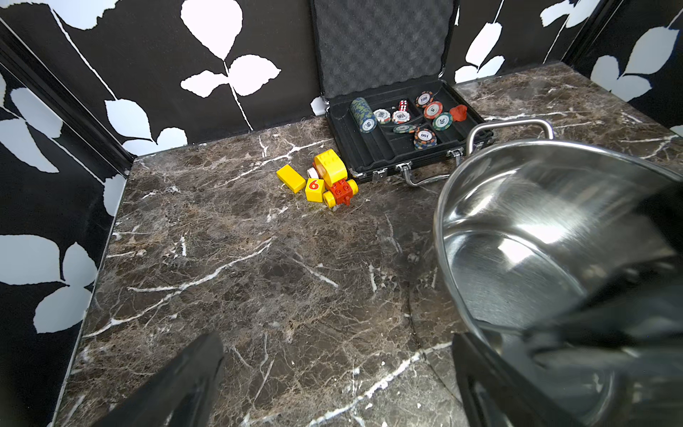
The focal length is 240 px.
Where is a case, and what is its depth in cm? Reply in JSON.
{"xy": [382, 42], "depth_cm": 49.2}
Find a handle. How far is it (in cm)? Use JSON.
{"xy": [549, 135], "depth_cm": 27.5}
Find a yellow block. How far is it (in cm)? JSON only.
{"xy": [288, 175], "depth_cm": 46.2}
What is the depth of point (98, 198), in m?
0.481
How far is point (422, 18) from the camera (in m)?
0.482
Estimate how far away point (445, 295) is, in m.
0.185
